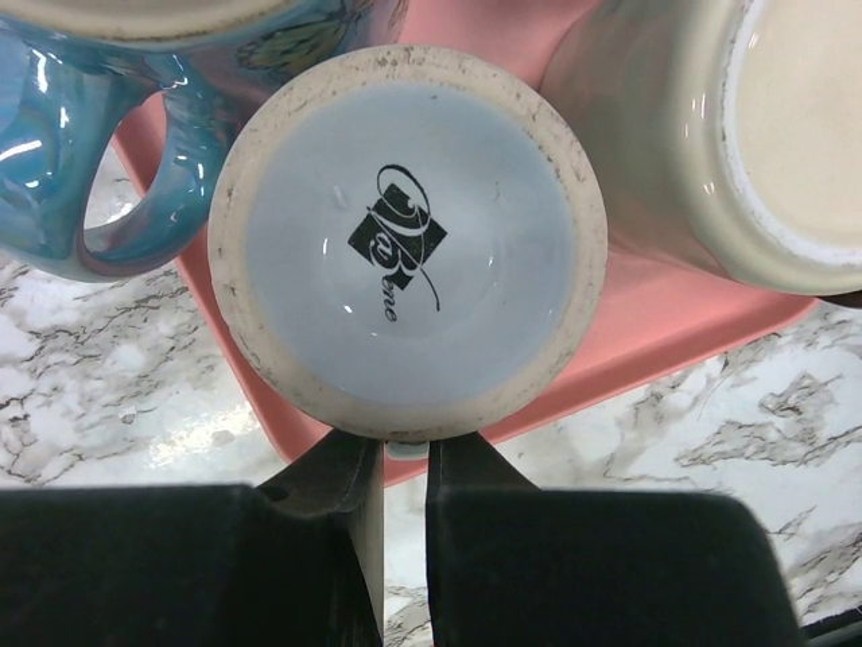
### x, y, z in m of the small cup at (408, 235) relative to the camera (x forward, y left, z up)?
0.091, 0.004, 0.016

